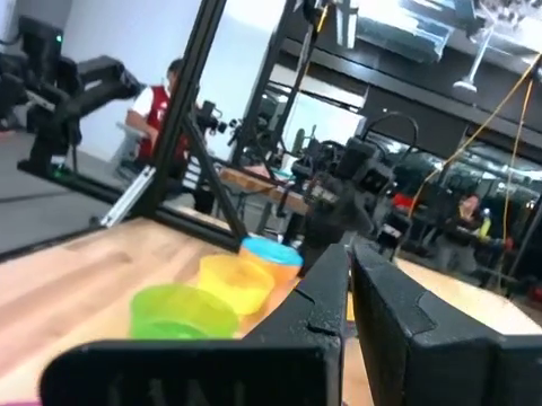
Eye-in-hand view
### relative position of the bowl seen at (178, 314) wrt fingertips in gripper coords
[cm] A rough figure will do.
left: 19 centimetres, then down: 23 centimetres, then forward: 28 centimetres

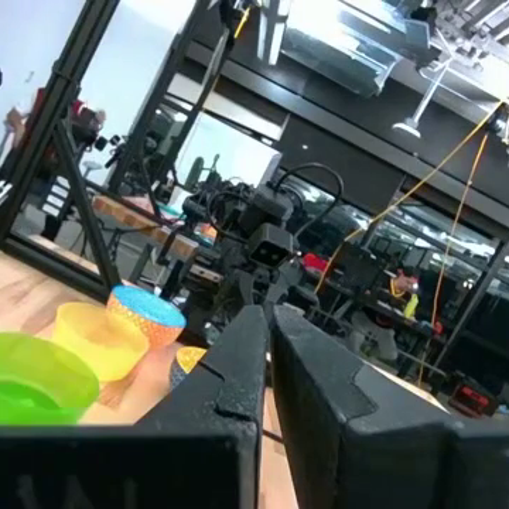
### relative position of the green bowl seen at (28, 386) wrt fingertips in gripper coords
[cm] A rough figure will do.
left: 21 centimetres, then down: 22 centimetres, then forward: 27 centimetres

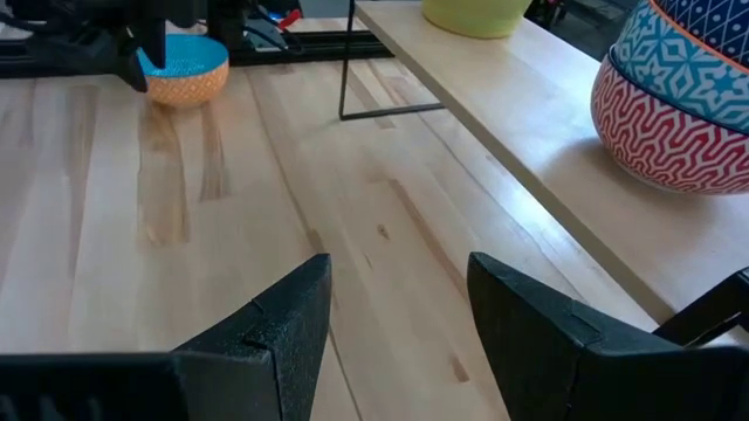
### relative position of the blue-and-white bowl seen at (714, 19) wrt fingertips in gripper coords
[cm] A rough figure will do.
right: 14 centimetres, then up: 8 centimetres, then forward: 9 centimetres

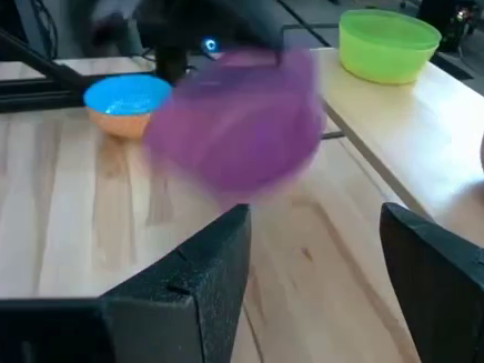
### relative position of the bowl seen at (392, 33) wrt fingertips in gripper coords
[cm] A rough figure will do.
right: 12 centimetres, then up: 5 centimetres, then forward: 40 centimetres

